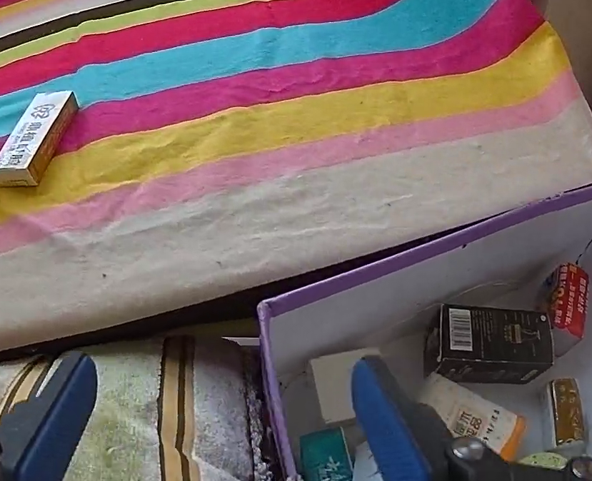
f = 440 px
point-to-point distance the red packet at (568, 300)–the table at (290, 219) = 209mm.
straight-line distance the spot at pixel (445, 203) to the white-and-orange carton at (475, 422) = 129mm.
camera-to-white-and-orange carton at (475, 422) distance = 229mm.
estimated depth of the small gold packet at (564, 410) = 237mm.
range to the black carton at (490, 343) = 248mm.
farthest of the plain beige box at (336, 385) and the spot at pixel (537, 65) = The spot at pixel (537, 65).
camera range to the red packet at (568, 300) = 264mm.
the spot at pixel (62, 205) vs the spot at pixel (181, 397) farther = The spot at pixel (62, 205).
